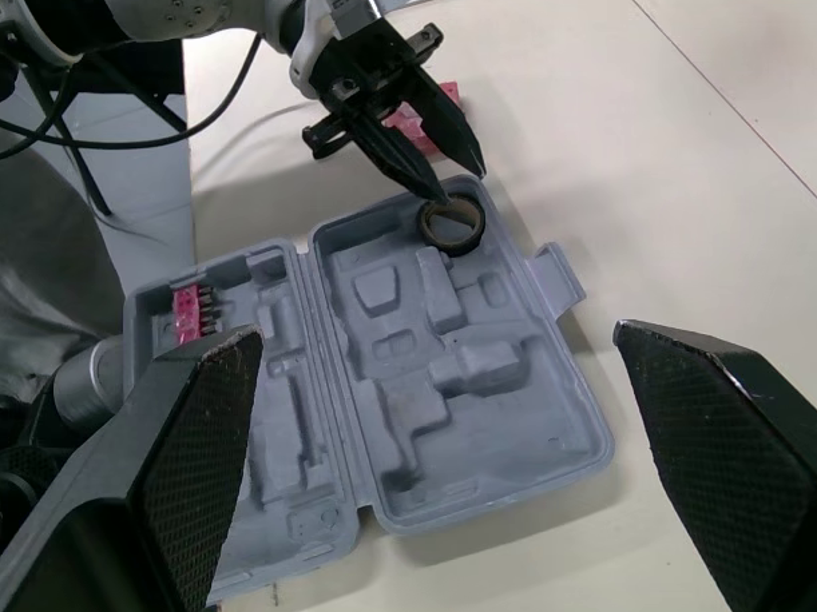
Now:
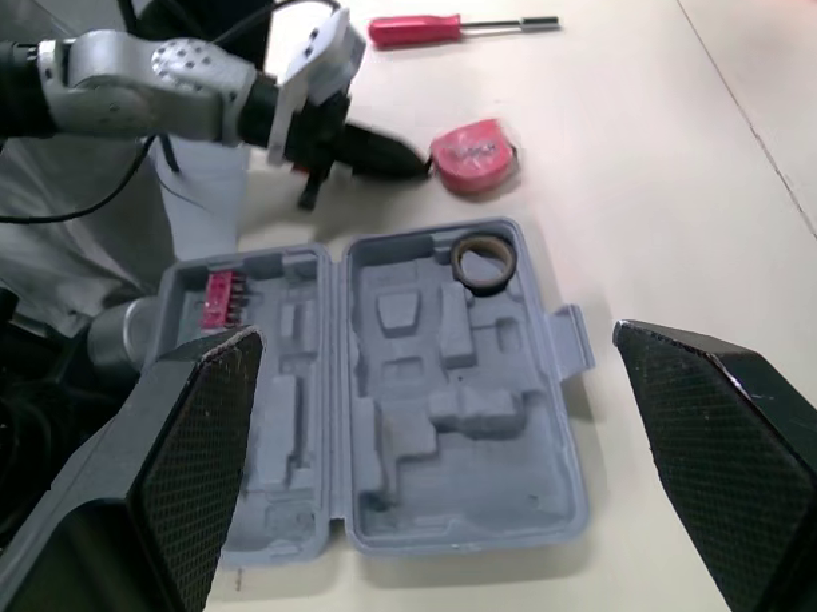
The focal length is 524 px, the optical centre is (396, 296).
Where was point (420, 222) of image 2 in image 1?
[380, 197]
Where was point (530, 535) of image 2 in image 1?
[561, 475]
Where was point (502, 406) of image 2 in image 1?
[503, 358]
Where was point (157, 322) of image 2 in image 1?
[128, 353]
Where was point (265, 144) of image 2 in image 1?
moved
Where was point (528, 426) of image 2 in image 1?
[533, 372]
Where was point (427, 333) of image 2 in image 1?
[411, 304]
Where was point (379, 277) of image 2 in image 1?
[350, 259]
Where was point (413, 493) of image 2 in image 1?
[435, 464]
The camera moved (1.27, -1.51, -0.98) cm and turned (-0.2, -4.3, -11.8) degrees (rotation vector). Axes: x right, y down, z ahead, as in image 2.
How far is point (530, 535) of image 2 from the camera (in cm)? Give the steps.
Match in image 1: (561, 475)
Lens distortion: small
Corrected for the turn = (561, 475) rotated by (0.2, 4.3, 11.8) degrees = (563, 512)
Parallax in x = 563 - 530 = 33 px
Pixels from centre = 563 - 396 = 167 px
Depth = (focal length × move right - pixels from centre × move ahead) / parallax = (524 × 1.27 - 167 × (-0.98)) / 33 = (665.48 - (-163.66)) / 33 = 829.14 / 33 = 25.1 cm
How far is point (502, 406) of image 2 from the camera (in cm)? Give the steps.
Match in image 1: (503, 358)
Lens distortion: small
Corrected for the turn = (503, 358) rotated by (0.2, 4.3, 11.8) degrees = (529, 382)
Parallax in x = 529 - 502 = 27 px
Pixels from centre = 529 - 396 = 133 px
Depth = (focal length × move right - pixels from centre × move ahead) / parallax = (524 × 1.27 - 133 × (-0.98)) / 27 = (665.48 - (-130.34)) / 27 = 795.82 / 27 = 29.5 cm
